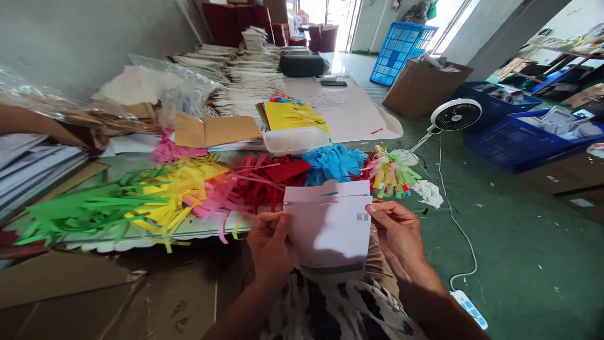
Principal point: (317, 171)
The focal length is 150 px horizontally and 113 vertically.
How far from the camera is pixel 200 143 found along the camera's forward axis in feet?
1.397

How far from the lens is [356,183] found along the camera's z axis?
0.243 meters

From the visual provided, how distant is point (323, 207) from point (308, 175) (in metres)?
0.199

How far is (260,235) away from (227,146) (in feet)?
1.340

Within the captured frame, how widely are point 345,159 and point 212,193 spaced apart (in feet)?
1.214

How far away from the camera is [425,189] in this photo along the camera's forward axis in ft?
1.369

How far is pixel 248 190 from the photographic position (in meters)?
0.374

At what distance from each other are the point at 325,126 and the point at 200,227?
0.568 m

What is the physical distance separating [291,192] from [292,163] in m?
0.221

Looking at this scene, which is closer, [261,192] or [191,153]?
[261,192]

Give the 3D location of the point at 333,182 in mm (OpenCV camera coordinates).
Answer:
(25, 23, 228)

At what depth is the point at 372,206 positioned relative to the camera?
0.255 meters

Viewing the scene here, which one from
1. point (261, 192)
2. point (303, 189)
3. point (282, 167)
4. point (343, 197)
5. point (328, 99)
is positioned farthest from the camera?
point (328, 99)

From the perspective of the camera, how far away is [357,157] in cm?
48.2

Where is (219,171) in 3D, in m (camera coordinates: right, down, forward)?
(-0.253, 0.002, 0.384)

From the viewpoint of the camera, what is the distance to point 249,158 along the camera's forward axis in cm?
47.0

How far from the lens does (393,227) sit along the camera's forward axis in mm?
232

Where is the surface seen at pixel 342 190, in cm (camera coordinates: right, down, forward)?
(4.2, 4.2, 24.3)

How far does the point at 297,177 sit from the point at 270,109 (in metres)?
0.309

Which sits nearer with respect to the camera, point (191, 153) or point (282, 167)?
point (282, 167)

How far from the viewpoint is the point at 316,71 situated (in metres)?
0.987

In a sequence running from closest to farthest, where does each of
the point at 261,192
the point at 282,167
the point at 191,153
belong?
1. the point at 261,192
2. the point at 282,167
3. the point at 191,153

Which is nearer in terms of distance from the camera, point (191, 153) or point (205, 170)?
point (205, 170)
